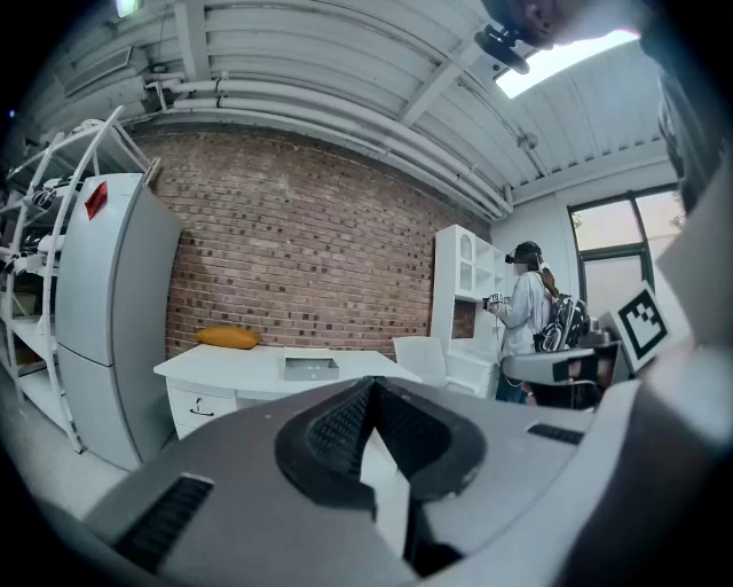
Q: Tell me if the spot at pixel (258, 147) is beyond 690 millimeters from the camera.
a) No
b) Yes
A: b
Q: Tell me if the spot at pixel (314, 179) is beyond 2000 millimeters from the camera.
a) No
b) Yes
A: a
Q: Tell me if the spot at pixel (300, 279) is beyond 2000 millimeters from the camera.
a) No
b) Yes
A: a
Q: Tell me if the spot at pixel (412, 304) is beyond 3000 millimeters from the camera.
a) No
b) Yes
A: a
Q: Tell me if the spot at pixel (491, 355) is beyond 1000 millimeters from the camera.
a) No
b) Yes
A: b
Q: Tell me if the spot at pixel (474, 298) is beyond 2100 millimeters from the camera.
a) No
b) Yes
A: a
